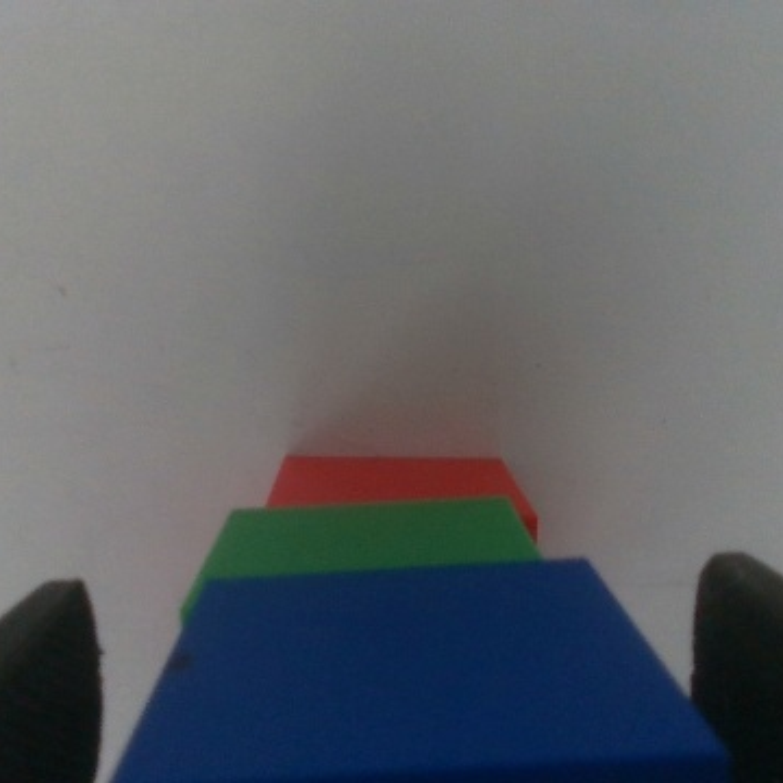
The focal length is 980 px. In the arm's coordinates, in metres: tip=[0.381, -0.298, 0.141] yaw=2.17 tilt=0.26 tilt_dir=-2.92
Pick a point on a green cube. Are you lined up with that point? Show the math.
Green cube: pixel (320, 540)
Spot straight below the gripper: (408, 647)
Offset right in the picture ≈ -0.009 m
Offset up in the picture ≈ 0.001 m
Picture right, in the arm's axes = (cos(yaw), sin(yaw)) = (cos(2.17), sin(2.17)) = (-0.564, 0.826)
Picture up, in the arm's axes = (-sin(yaw), cos(yaw)) = (-0.826, -0.564)
Move = offset right × picture right + offset up × picture up = -0.009 × (-0.564, 0.826) + 0.001 × (-0.826, -0.564) = (0.004, -0.008) m
New position = tip + move = (0.381, -0.298) + (0.004, -0.008) = (0.385, -0.306) m
Length of the move = √(0.004² + (-0.008)²) = 0.009 m
Lined up (within 0.02 m)? 0.009 < 0.02, so yes
